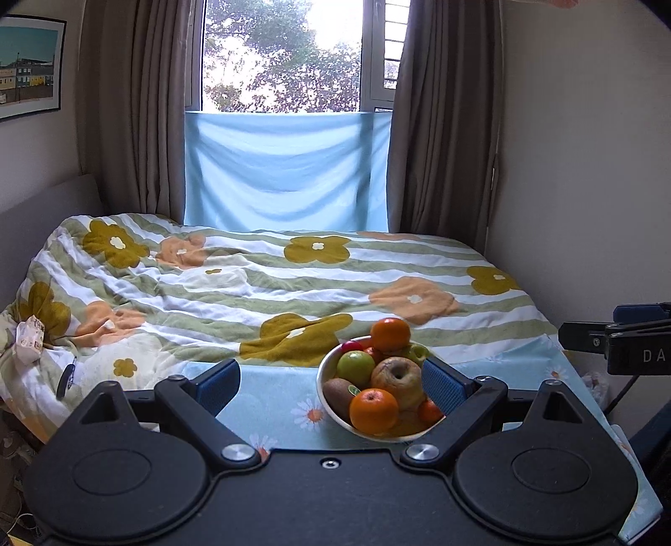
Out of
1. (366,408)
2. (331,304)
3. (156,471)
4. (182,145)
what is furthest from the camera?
(182,145)

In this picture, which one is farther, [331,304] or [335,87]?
[335,87]

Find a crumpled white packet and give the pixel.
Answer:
[28,339]

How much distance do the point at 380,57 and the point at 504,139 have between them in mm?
746

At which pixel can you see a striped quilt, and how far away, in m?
[294, 277], 1.065 m

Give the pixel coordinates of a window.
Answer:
[281, 54]

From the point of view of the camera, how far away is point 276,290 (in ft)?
3.311

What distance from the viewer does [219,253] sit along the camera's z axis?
46.41 inches

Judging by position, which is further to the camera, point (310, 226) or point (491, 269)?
point (310, 226)

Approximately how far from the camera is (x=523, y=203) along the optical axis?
115.0 centimetres

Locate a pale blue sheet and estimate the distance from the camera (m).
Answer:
(285,177), 1.544 m

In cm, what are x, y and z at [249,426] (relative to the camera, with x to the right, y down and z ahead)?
(-10.5, 17.6, 37.2)

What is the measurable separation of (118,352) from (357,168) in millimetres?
1382

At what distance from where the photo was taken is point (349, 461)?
0.200 feet

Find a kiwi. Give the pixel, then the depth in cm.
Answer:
(340, 395), 37.4 cm

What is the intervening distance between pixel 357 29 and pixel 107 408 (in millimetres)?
1795

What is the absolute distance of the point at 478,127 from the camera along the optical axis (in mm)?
1259

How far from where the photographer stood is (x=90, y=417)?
0.069 meters

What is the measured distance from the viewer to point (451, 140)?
1304 millimetres

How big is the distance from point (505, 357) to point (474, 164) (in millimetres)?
1212

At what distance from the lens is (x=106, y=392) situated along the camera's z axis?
7.8 cm

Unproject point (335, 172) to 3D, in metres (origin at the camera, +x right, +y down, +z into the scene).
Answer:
(0.027, -0.622, 1.552)
